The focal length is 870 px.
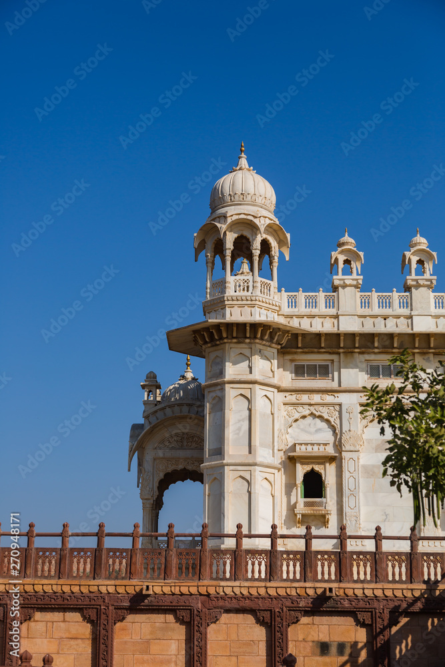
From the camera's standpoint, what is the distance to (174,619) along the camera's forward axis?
19.3 m

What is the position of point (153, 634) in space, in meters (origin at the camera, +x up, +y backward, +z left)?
(-6.65, -19.25, 1.52)

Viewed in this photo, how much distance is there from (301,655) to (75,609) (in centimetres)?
509

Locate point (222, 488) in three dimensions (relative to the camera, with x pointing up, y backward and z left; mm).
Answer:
(-4165, -23422, 0)

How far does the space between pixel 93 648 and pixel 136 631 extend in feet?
3.31

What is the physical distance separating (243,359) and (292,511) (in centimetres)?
447

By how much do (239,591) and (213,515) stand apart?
14.6 feet

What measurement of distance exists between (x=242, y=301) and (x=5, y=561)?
31.1 feet

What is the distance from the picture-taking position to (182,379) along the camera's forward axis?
102ft

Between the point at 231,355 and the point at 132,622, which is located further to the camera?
the point at 231,355

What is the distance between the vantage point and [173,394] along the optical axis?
28938 mm

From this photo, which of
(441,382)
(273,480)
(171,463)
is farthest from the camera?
(171,463)

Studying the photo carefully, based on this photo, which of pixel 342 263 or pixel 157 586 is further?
pixel 342 263

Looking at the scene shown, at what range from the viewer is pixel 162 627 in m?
19.3

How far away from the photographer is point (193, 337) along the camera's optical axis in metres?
26.2

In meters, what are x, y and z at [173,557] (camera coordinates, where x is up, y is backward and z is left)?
(-5.02, -19.58, 1.11)

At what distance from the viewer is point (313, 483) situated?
25.1 meters

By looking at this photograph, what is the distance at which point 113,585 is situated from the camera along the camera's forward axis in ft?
63.5

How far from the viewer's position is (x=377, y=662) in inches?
742

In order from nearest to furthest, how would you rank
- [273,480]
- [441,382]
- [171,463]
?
[441,382]
[273,480]
[171,463]

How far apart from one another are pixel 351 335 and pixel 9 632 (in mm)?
12246

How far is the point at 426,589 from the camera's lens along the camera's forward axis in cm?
1905
